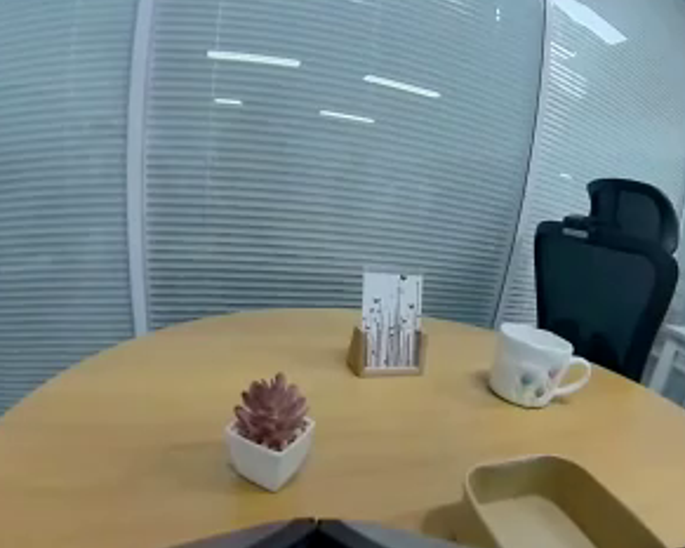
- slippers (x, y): Not found
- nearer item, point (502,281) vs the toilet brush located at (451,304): Not in frame
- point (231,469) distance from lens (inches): 9.3
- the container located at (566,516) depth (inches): 8.0
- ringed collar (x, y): No ringed collar in view
